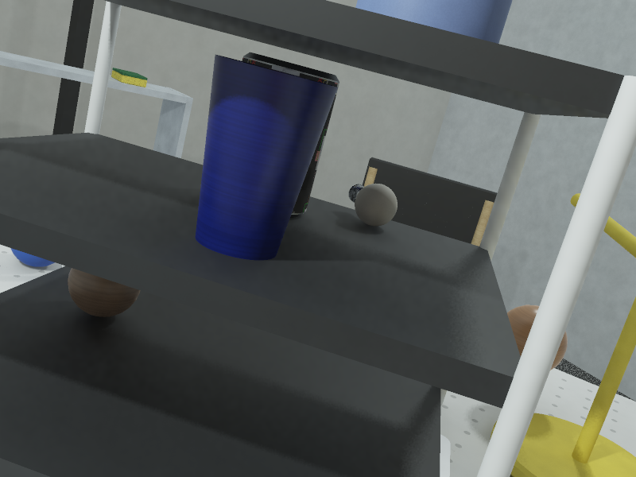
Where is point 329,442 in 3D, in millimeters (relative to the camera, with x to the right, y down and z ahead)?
(8, 146, 456)

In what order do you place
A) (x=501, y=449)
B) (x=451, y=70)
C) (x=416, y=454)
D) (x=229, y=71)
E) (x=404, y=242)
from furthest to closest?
(x=404, y=242) → (x=416, y=454) → (x=229, y=71) → (x=501, y=449) → (x=451, y=70)

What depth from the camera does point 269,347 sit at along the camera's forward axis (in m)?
0.581

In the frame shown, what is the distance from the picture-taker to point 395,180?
6.701 ft

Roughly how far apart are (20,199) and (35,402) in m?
0.141

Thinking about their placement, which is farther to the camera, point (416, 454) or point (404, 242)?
point (404, 242)

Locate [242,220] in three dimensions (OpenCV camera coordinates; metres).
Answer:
(-0.041, -0.010, 0.347)

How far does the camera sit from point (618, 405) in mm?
709

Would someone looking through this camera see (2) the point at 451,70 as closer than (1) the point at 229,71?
Yes

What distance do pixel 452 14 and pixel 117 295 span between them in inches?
13.86

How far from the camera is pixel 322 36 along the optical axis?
0.908 ft

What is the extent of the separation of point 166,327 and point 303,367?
4.98 inches

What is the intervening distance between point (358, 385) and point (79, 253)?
1.001ft

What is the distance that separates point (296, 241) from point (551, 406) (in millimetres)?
389

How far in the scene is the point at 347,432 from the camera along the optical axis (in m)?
0.476

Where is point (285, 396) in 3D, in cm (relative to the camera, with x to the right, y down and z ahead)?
(-2.6, 12.5, 50.3)

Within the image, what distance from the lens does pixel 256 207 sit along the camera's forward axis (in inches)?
13.59

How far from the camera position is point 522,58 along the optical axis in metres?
0.263

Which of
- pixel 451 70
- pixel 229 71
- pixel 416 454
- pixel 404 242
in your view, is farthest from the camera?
pixel 404 242

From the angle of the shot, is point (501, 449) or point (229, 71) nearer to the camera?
point (501, 449)

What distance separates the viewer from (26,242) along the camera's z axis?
0.325 m

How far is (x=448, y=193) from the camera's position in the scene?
2.015 m

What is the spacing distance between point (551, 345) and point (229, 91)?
0.652 ft
